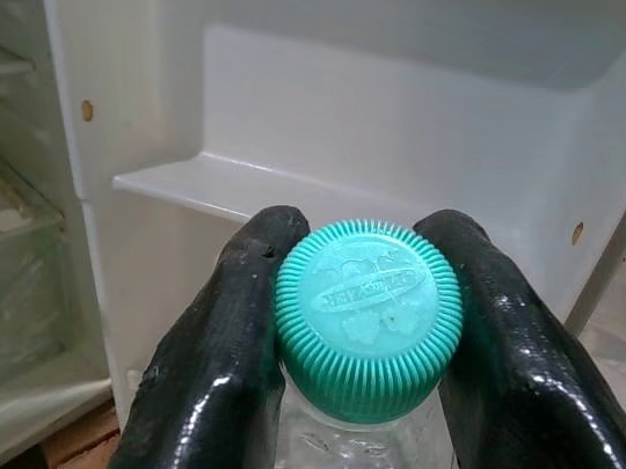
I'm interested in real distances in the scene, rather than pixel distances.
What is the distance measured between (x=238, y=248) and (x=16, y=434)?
64.4 centimetres

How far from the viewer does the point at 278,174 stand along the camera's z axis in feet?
1.194

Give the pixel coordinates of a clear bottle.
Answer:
[358, 448]

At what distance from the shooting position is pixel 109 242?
1.252 ft

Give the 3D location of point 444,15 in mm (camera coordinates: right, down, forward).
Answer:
(79, -132, 274)

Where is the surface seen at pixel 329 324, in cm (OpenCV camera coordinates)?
(0.3, 1.4, 7.1)

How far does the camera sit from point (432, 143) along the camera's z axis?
0.316m

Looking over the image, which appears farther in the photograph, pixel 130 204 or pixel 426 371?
pixel 130 204

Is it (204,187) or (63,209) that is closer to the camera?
(204,187)

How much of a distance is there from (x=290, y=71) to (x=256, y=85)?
0.030 meters

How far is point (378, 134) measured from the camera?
32.8cm

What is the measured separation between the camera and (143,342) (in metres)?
0.466

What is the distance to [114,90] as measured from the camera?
0.330m

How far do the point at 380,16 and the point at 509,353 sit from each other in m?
0.275

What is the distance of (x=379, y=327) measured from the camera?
71mm

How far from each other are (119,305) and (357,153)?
0.824 ft

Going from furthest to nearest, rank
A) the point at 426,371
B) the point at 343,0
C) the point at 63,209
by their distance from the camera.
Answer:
1. the point at 63,209
2. the point at 343,0
3. the point at 426,371

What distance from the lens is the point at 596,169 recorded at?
0.255 metres
